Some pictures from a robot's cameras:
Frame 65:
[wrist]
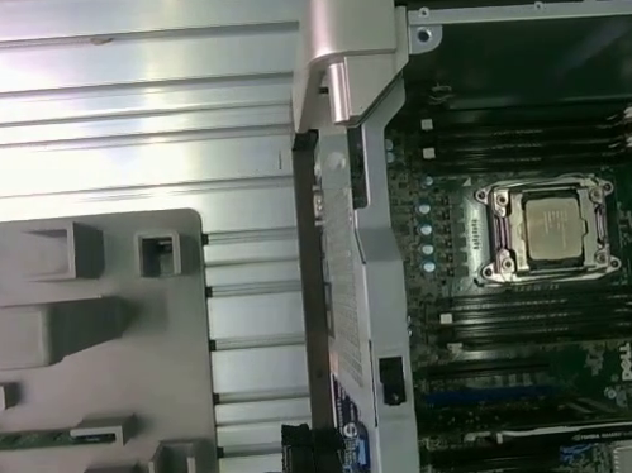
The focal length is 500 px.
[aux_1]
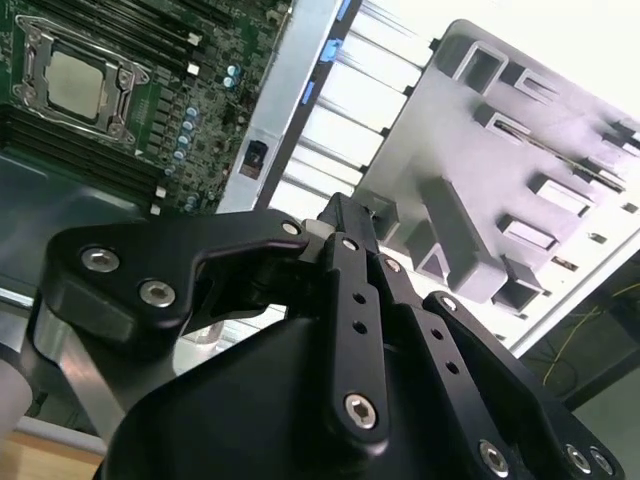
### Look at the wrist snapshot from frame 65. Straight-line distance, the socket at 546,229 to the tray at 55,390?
Close to 37.1 cm.

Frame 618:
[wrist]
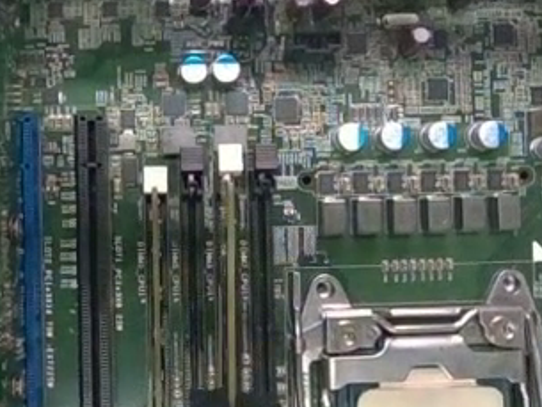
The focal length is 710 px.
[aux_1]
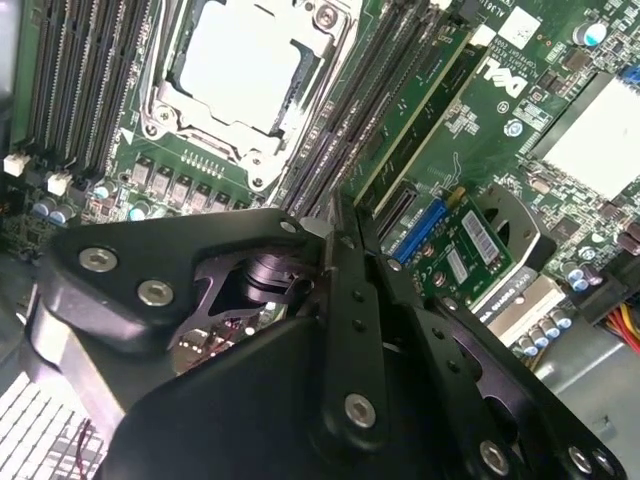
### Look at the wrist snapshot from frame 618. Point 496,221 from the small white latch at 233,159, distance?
Roughly 8.2 cm.

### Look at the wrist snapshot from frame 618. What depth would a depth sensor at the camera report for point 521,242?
It's about 22.3 cm away.

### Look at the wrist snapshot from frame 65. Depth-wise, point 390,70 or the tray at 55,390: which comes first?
Point 390,70 is nearer.

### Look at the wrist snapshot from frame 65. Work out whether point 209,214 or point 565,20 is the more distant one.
Point 209,214, by depth.

